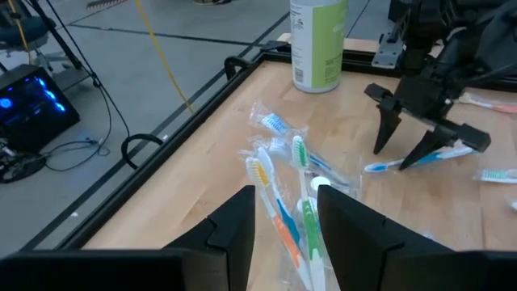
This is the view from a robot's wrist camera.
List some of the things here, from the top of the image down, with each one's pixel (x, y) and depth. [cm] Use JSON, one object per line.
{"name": "green and white canister", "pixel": [317, 26], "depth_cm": 47.5}
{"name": "clear plastic wrapper", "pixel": [260, 116], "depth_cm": 54.7}
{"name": "clear plastic wrapper", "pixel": [242, 154], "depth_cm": 47.7}

